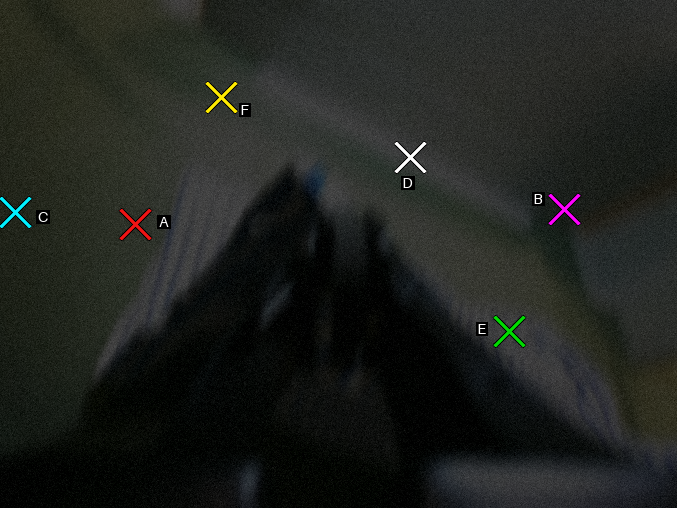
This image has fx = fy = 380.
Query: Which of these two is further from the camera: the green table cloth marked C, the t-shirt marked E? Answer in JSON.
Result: {"answer": "t-shirt"}
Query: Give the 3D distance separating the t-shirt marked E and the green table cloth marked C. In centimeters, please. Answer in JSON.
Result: {"answer_cm": 55.6}
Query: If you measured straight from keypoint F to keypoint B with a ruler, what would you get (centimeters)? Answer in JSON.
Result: {"answer_cm": 62.7}
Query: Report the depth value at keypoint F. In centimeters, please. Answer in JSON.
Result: {"answer_cm": 50.1}
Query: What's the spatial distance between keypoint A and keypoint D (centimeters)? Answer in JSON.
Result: {"answer_cm": 42.5}
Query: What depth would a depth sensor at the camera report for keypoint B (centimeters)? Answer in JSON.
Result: {"answer_cm": 72.0}
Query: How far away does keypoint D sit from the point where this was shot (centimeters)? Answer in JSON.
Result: {"answer_cm": 62.5}
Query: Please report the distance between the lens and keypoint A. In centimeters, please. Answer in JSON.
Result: {"answer_cm": 36.9}
